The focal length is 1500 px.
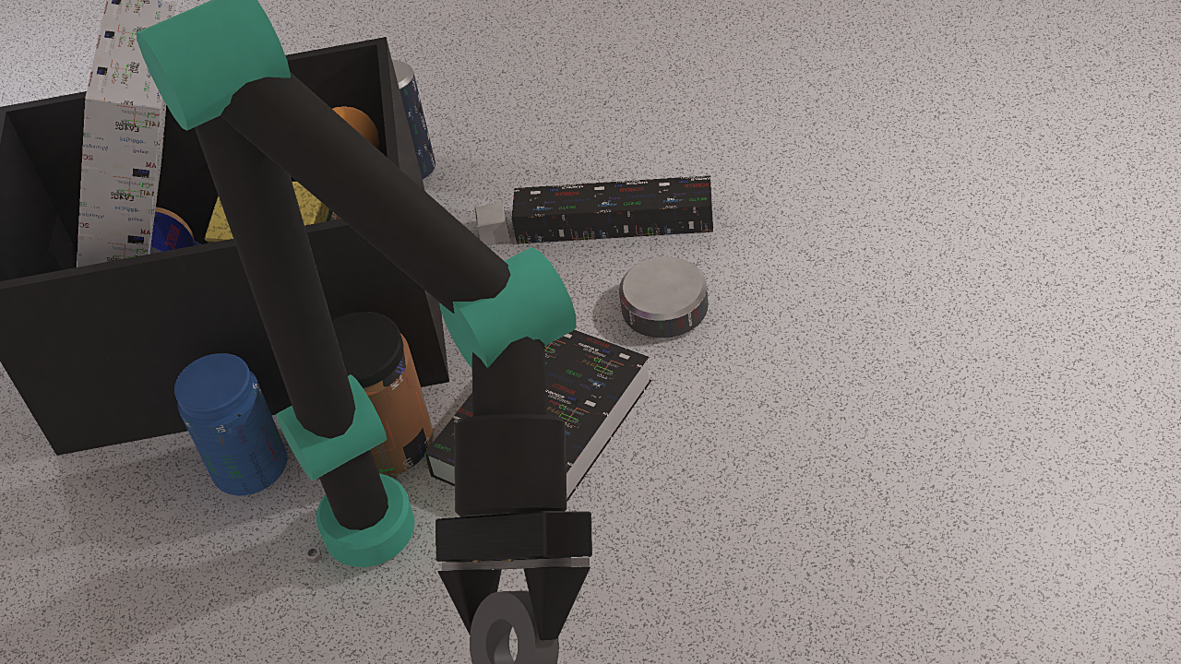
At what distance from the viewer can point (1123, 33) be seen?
168.5 centimetres

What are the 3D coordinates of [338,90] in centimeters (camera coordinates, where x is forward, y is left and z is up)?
(148.2, 24.9, 23.8)

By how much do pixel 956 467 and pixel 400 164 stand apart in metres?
0.558

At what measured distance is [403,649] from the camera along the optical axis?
1246mm

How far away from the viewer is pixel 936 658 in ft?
3.898

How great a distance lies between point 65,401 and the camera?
1.380 meters

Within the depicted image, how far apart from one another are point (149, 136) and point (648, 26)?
726mm

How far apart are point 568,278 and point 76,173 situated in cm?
50.5

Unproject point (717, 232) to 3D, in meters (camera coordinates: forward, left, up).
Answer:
(1.539, -0.130, 0.102)

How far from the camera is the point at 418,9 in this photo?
1.864 m

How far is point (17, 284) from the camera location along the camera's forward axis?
1273 millimetres

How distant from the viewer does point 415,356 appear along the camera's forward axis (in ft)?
4.619

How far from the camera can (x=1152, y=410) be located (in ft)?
4.358

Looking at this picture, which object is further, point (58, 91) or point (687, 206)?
point (58, 91)

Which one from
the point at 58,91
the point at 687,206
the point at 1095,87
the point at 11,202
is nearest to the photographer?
the point at 11,202

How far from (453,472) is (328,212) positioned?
0.265 m

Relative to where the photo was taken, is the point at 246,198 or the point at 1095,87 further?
the point at 1095,87
